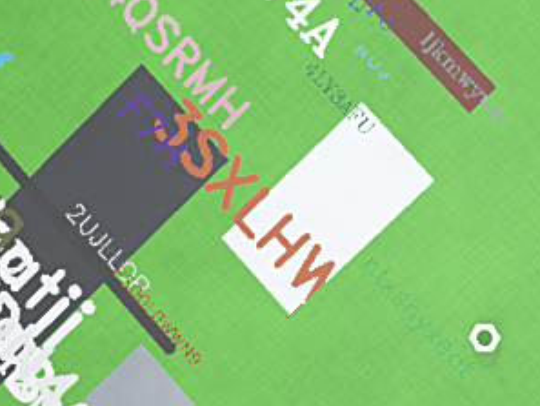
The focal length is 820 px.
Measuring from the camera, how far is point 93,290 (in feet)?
1.153

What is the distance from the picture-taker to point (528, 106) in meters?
0.298

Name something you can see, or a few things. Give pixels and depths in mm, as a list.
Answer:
- nut [484, 346]: 297 mm

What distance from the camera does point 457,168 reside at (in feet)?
1.005

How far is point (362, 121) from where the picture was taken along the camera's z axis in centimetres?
31.8

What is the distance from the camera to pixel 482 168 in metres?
0.303
